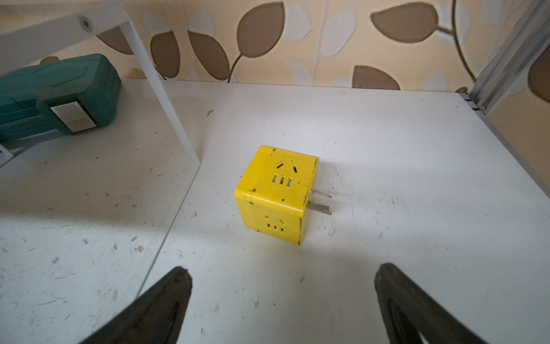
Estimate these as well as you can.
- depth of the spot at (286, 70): 40.5 centimeters
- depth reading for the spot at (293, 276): 16.7 centimeters
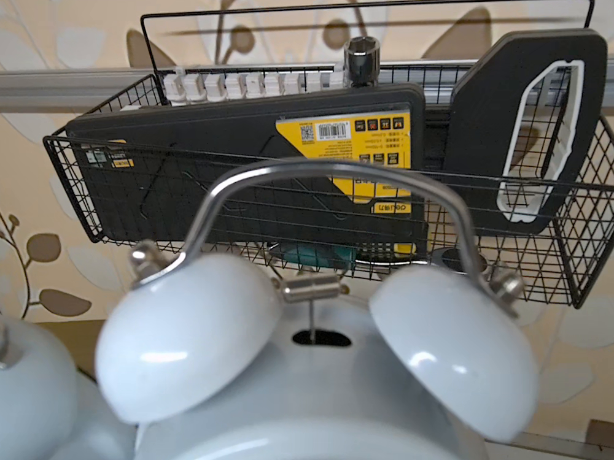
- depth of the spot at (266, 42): 39.9 centimeters
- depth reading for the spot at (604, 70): 24.0 centimeters
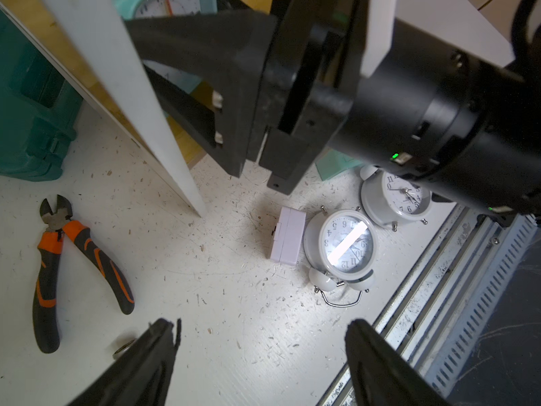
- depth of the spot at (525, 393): 33.1 centimeters
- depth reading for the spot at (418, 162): 11.0 centimeters
